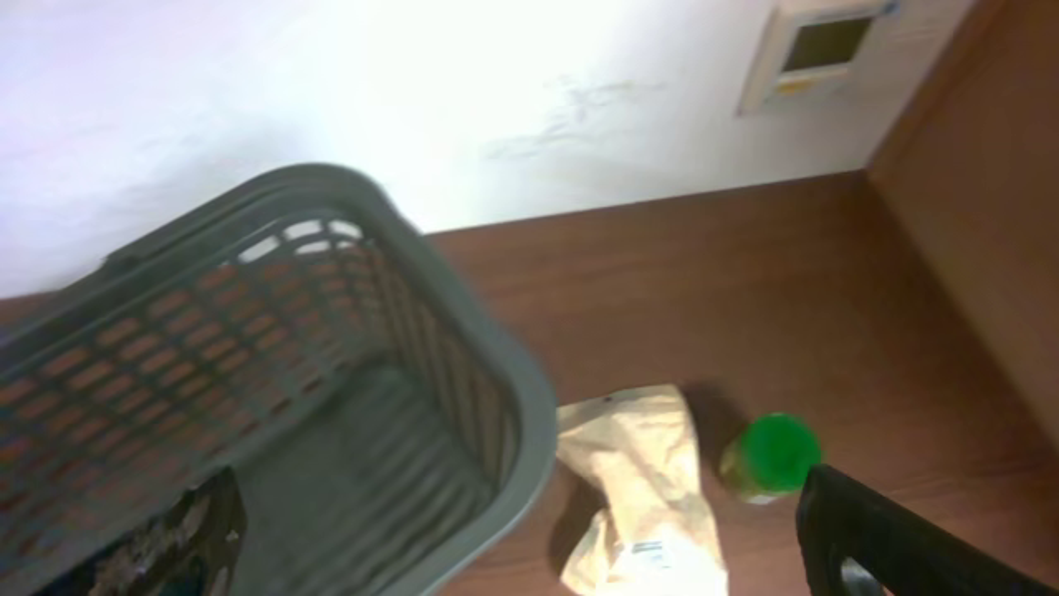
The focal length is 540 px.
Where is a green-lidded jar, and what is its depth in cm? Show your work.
Location: (770, 456)
Edge pixels: (737, 495), (806, 426)
Span in pixels = √((806 − 737)² + (495 − 426)²) = 98 px
Real span ≈ 9.3 cm
Depth = focal length × real span / span in pixels = 540 × 9.3 / 98 = 51.2 cm
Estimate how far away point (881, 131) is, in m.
0.693
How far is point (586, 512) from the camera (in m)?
0.525
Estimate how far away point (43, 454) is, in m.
0.413
